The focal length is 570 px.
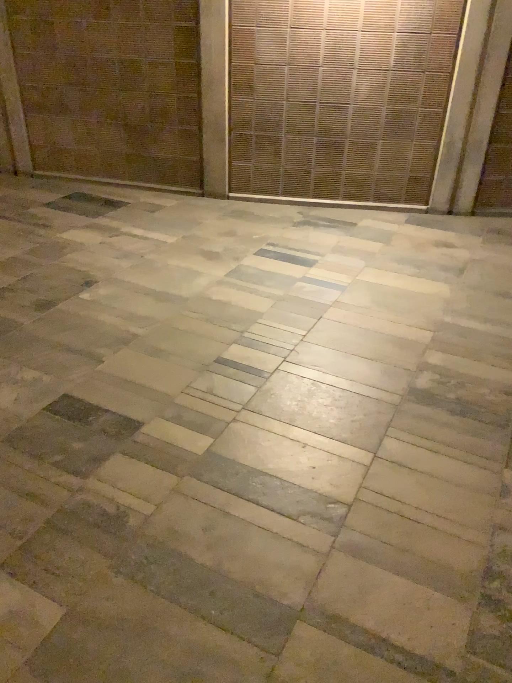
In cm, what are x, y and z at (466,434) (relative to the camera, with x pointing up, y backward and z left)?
(-42, -238, -89)

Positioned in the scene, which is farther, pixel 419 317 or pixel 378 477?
pixel 419 317

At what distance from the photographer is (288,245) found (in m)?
4.09

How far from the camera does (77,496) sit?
2.03 metres

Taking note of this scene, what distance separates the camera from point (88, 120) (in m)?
4.89

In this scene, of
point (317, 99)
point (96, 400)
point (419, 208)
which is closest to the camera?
point (96, 400)

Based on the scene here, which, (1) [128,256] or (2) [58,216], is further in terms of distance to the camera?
(2) [58,216]

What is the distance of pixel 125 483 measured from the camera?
209 cm

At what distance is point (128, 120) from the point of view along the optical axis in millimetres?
4805

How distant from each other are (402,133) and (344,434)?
3026 mm

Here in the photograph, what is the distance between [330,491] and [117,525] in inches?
30.2

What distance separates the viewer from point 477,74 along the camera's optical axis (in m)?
4.18

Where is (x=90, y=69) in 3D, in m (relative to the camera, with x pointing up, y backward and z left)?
(2.19, -4.69, 1.36)

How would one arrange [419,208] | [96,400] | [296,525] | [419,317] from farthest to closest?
[419,208] > [419,317] > [96,400] > [296,525]

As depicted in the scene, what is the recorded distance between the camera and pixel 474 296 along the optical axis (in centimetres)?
346

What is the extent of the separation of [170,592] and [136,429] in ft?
2.57

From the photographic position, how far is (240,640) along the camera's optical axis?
5.24 ft

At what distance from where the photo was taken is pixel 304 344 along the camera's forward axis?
295 cm

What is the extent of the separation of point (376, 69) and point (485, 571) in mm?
3699

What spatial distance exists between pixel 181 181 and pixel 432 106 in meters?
2.14

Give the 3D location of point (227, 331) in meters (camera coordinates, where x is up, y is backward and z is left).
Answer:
(0.02, -3.05, 0.15)

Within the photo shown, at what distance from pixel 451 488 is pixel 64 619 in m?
1.38

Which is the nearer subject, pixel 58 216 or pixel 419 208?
pixel 58 216
